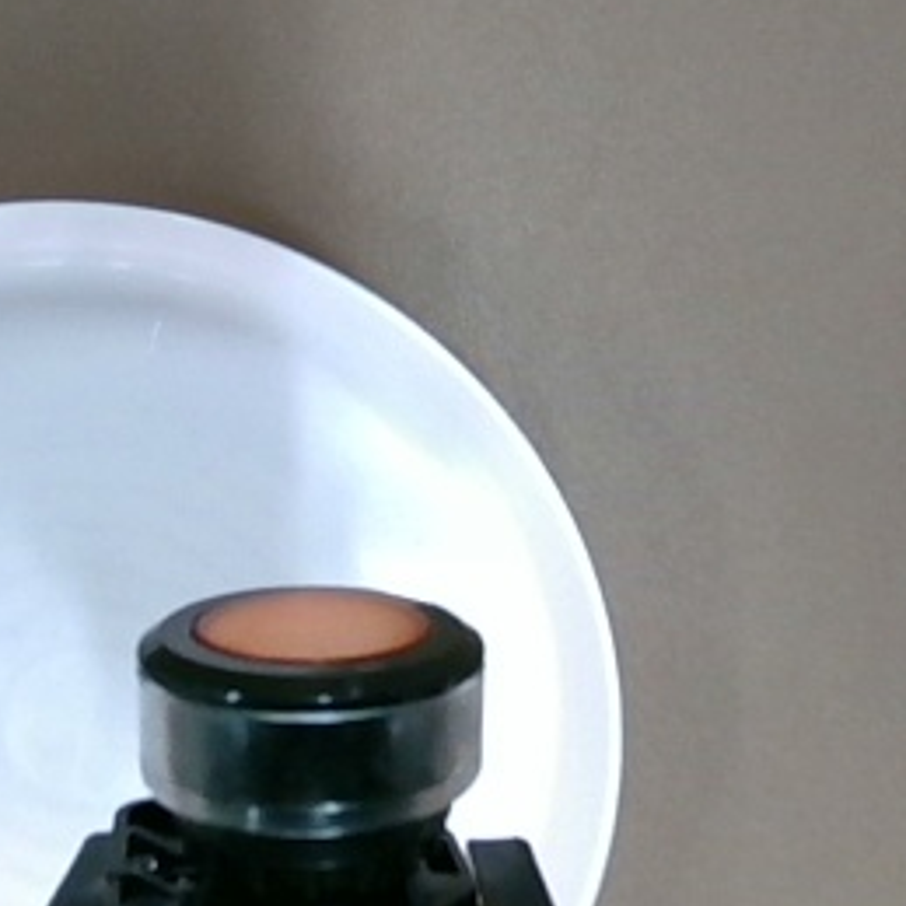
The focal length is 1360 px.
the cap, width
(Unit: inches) 1.3 inches wide.
